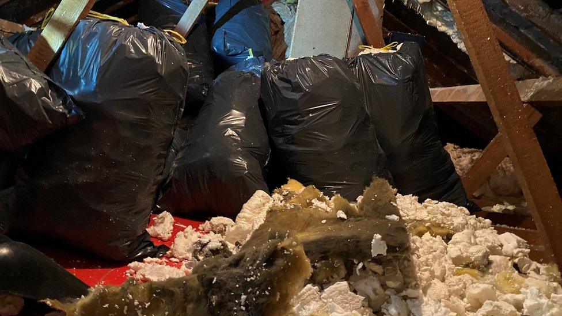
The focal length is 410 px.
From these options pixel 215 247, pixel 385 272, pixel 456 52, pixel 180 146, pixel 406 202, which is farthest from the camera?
pixel 456 52

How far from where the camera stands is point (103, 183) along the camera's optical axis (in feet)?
3.79

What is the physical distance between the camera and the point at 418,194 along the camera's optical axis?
69.3 inches

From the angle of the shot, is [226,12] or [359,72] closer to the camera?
[359,72]

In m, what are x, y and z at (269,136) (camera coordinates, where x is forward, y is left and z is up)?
(1.68, 0.05, 0.09)

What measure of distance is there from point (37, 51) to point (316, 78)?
3.01 ft

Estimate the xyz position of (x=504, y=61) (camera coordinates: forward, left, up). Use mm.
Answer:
(1175, -641, 278)

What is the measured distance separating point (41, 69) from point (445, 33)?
1.97 metres

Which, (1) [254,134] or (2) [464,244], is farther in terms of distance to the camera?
(1) [254,134]

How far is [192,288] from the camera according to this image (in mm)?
888

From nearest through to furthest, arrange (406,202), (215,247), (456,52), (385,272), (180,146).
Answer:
1. (385,272)
2. (215,247)
3. (406,202)
4. (180,146)
5. (456,52)

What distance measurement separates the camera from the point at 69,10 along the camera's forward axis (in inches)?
48.4

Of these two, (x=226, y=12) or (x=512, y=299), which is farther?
(x=226, y=12)

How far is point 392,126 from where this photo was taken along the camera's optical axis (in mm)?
1675

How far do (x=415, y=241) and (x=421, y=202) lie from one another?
2.12 ft

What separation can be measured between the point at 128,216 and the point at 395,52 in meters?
1.25

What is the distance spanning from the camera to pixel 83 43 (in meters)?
1.20

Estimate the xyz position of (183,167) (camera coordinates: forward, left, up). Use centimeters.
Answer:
(154, 37, -4)

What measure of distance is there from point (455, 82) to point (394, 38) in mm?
768

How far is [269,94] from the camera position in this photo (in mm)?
1619

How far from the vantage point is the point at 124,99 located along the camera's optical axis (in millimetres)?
1158

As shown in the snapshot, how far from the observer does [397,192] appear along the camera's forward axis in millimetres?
1758

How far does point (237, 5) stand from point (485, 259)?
194cm
